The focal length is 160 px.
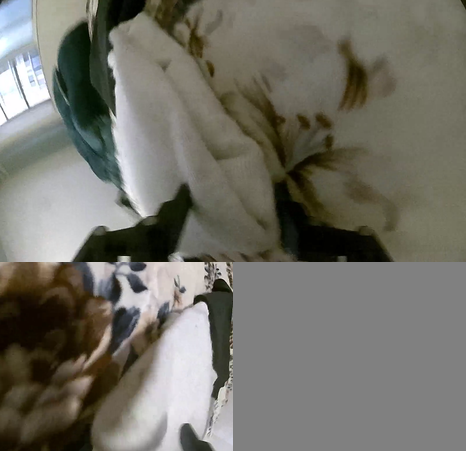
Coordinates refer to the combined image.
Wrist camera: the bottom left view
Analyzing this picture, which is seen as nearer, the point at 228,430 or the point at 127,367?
the point at 127,367

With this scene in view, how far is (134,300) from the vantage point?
140mm

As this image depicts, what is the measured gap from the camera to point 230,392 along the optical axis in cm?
103.6

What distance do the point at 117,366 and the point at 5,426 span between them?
0.10 metres

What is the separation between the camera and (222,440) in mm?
784

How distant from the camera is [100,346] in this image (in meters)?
0.12

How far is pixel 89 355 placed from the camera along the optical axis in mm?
114

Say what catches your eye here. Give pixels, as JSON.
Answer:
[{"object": "fluffy white folded garment", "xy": [162, 394]}]

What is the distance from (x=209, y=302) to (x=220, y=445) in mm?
946

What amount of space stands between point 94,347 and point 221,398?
83.4 cm

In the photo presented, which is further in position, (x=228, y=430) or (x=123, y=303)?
(x=228, y=430)

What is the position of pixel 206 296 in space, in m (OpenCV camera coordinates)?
(0.169, -0.124, 0.272)

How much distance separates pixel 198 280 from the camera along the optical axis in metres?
0.27

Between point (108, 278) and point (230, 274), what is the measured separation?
74.6 cm

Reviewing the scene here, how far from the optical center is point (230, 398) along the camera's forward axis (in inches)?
39.18

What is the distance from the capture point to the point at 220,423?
0.88 m

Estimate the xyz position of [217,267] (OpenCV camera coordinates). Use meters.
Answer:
(0.291, -0.290, 0.380)
